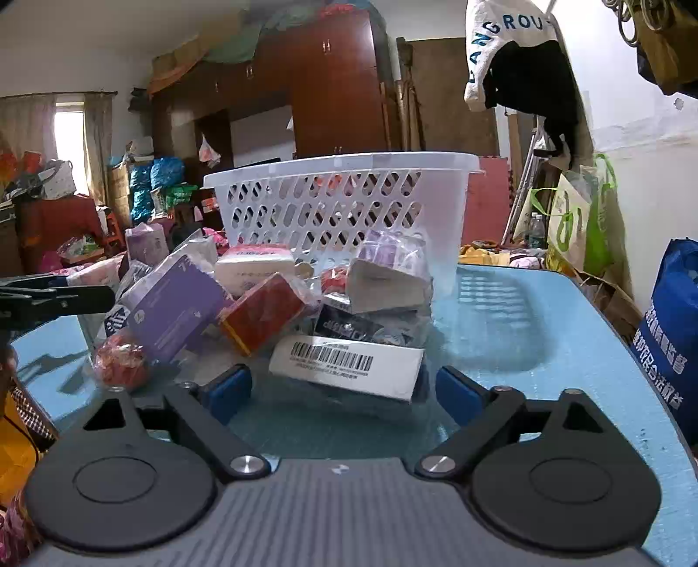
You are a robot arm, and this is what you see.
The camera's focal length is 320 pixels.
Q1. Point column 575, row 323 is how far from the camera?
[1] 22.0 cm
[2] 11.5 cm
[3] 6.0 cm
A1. 1

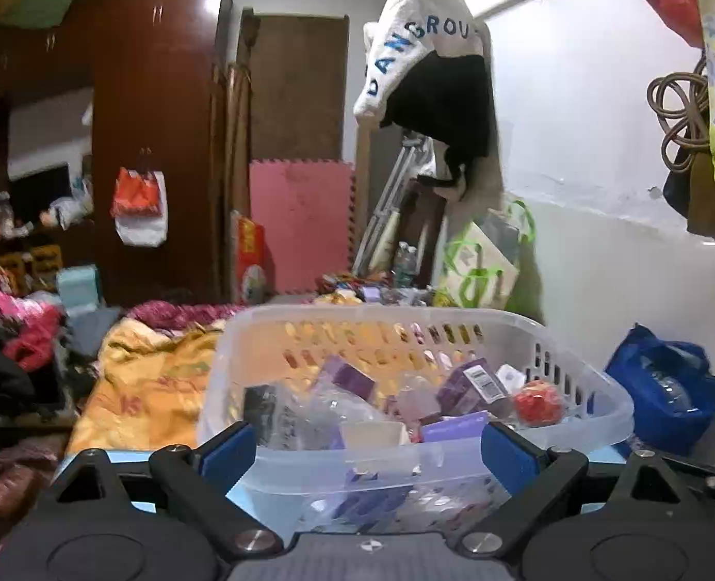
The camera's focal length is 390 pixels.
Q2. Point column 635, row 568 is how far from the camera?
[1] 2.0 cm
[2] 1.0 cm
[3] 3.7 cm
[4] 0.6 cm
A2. 3

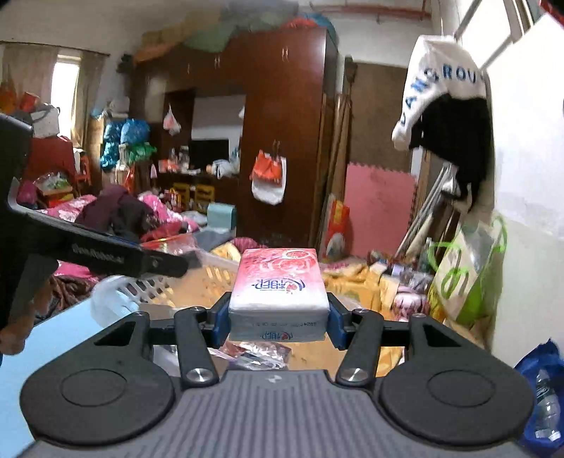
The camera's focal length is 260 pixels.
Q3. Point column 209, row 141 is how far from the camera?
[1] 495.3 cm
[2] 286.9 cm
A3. 2

